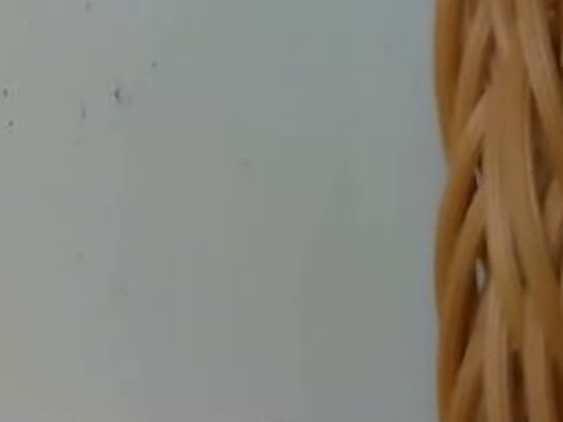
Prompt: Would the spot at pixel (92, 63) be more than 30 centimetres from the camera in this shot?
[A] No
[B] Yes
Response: A

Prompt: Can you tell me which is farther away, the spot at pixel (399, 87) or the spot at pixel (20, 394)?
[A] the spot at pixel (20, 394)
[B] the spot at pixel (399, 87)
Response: B

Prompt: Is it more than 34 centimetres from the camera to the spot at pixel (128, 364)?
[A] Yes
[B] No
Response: B

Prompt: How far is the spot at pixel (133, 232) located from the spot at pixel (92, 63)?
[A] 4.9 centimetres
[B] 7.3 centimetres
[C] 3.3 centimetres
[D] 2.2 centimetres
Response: C

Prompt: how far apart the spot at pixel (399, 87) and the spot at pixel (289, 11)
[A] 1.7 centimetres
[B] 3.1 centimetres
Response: B

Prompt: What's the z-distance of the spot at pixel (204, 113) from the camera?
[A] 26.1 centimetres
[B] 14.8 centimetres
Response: A

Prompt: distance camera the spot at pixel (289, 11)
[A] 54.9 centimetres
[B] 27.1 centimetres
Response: B

